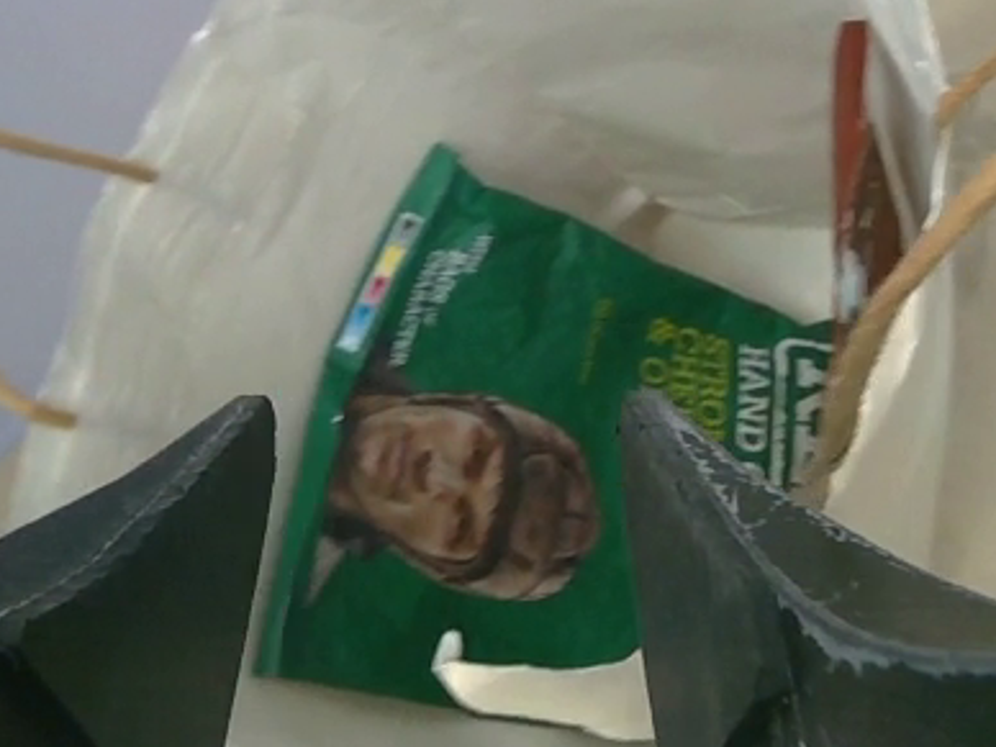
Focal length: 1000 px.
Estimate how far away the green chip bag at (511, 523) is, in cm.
39.6
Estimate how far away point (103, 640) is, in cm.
8.1
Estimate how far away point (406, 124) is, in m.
0.362
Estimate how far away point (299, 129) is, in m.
0.328
